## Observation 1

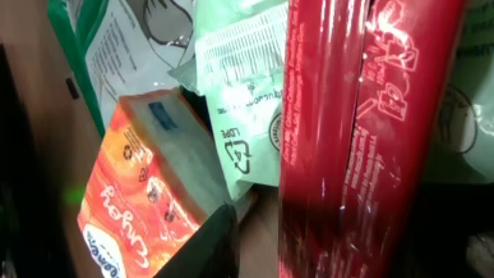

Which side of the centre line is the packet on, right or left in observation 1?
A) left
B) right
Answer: A
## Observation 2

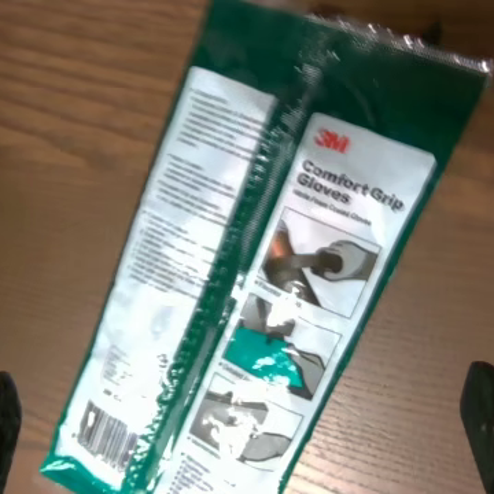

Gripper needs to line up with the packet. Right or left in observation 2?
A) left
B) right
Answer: B
